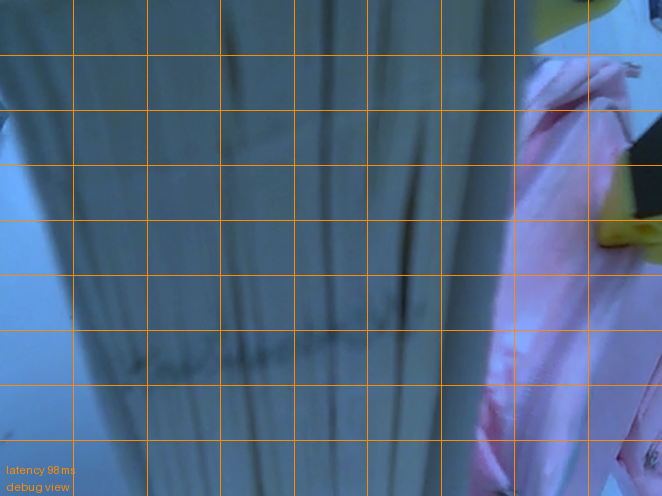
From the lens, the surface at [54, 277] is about 0.228 m away.
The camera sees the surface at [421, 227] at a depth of 0.069 m.
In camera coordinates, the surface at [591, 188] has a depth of 0.303 m.
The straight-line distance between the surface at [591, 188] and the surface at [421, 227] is 0.262 m.
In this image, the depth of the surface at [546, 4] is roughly 0.066 m.
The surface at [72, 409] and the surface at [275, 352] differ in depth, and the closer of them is the surface at [275, 352].
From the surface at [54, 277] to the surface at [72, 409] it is 0.047 m.
